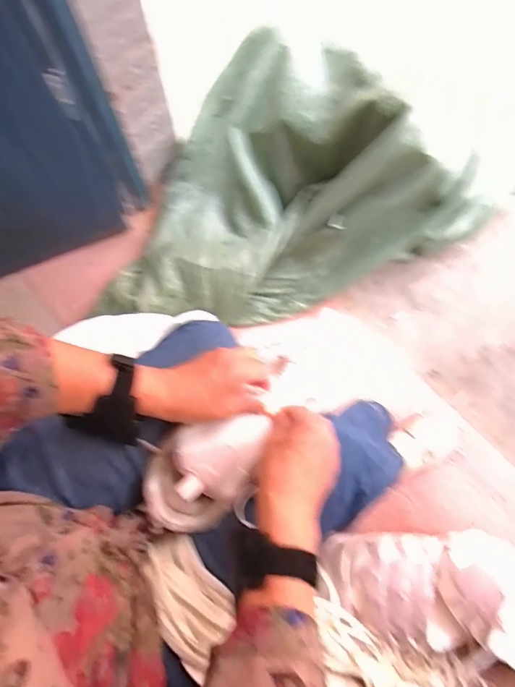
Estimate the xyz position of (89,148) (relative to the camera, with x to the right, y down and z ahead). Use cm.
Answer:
(-32.3, -37.4, 79.1)

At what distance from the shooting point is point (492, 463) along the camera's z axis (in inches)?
33.40

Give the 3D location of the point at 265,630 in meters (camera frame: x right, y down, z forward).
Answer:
(0.005, 0.180, 0.258)

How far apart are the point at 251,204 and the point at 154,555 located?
0.74 meters

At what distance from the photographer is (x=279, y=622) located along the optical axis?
0.852 ft

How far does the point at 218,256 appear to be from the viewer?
922 mm

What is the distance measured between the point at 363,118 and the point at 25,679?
88.6 centimetres

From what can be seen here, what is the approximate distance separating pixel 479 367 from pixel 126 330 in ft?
2.50

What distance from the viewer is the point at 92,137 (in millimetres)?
789

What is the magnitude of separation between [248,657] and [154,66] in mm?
922

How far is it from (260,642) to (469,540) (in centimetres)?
59.0

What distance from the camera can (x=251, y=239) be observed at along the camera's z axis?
916 millimetres

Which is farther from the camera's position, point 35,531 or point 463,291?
point 463,291

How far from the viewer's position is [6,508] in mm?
343

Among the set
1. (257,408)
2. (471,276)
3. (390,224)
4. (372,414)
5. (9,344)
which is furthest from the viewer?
(471,276)

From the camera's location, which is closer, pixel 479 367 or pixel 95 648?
pixel 95 648

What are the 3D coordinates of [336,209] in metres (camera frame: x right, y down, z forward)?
(0.159, -0.269, 0.828)

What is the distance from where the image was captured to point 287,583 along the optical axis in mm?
277

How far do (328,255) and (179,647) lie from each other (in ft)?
2.43

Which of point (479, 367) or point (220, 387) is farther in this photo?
point (479, 367)

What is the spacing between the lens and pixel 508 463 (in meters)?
0.84

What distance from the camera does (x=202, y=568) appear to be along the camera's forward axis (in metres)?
0.39

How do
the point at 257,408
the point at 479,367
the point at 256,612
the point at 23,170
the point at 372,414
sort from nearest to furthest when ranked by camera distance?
the point at 256,612
the point at 257,408
the point at 372,414
the point at 23,170
the point at 479,367
